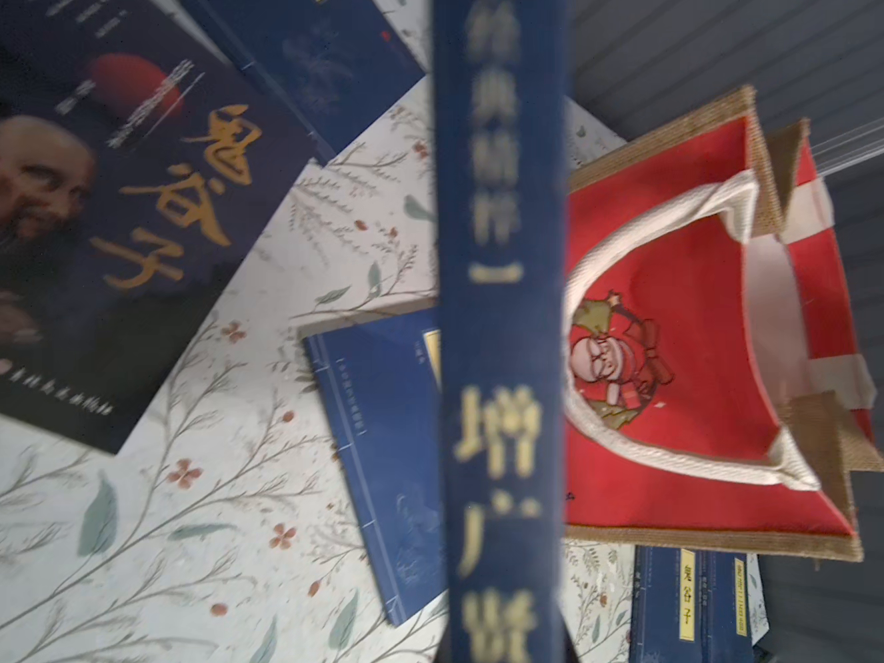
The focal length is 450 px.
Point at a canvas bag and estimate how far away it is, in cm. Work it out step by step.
Position in the image: (765, 460)
Endpoints: (724, 98), (724, 549)
Apparent span = 549 - 98 = 451 px
Actual span ≈ 24.9 cm
Distance = focal length · actual span / apparent span = 450 · 24.9 / 451 = 24.8 cm
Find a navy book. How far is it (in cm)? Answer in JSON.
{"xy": [81, 169], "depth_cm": 21.6}
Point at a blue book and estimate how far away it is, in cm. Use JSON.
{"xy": [375, 360], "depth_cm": 31.1}
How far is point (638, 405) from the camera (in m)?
0.325
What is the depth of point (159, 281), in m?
0.228
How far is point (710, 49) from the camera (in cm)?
53.3
